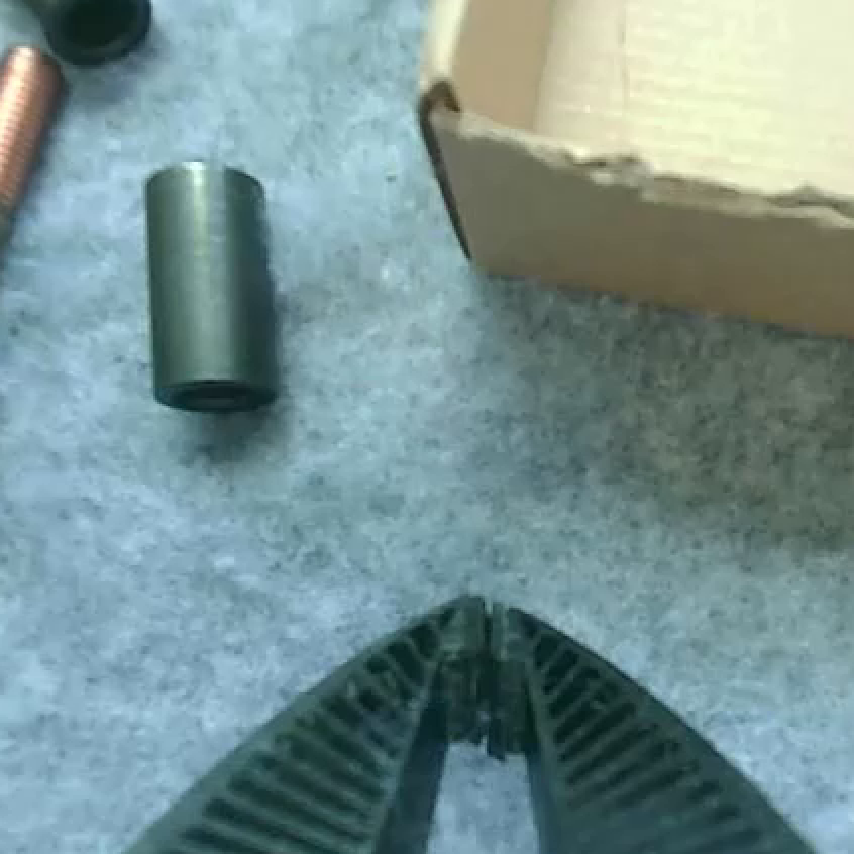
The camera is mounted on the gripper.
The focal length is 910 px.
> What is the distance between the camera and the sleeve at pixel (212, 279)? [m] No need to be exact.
The depth is 0.13 m.
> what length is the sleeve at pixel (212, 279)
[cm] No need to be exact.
That's around 4 cm.
